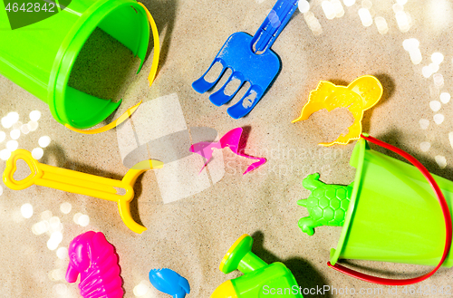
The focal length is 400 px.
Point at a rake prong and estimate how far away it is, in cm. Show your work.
Pixel: (223, 91)
Edges: (214, 103), (241, 73)
Apparent size = √((241 − 214)² + (103 − 73)²) = 40 px
Actual size ≈ 4.7 cm
Depth = focal length × actual size ÷ apparent size = 400 × 4.7 ÷ 40 = 47.0 cm
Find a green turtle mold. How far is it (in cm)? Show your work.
Pixel: (323, 204)
Edges: (307, 234), (334, 185)
Apparent size = √((334 − 307)² + (234 − 185)²) = 56 px
Actual size ≈ 5.9 cm
Depth = focal length × actual size ÷ apparent size = 400 × 5.9 ÷ 56 = 42.1 cm
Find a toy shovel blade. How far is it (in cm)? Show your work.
Pixel: (242, 72)
Edges: (219, 105), (268, 49)
Apparent size = √((268 − 219)² + (105 − 49)²) = 74 px
Actual size ≈ 8.5 cm
Depth = focal length × actual size ÷ apparent size = 400 × 8.5 ÷ 74 = 45.9 cm
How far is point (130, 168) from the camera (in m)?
0.472
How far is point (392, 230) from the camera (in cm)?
37.1
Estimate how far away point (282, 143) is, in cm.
45.4
